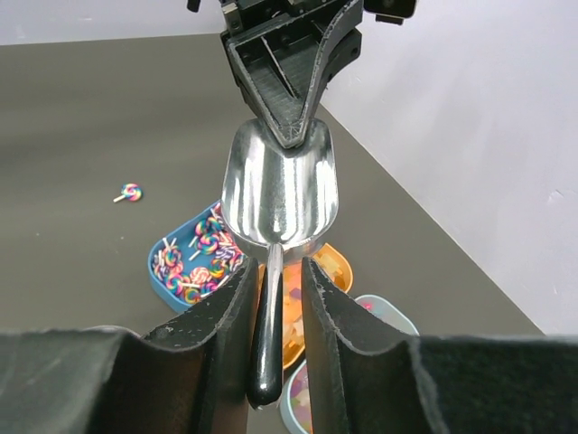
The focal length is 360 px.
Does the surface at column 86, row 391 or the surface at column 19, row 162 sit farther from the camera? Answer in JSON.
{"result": "surface at column 19, row 162"}
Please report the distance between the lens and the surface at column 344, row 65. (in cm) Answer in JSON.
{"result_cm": 27.4}
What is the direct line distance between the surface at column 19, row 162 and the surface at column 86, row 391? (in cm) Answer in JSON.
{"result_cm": 56.5}
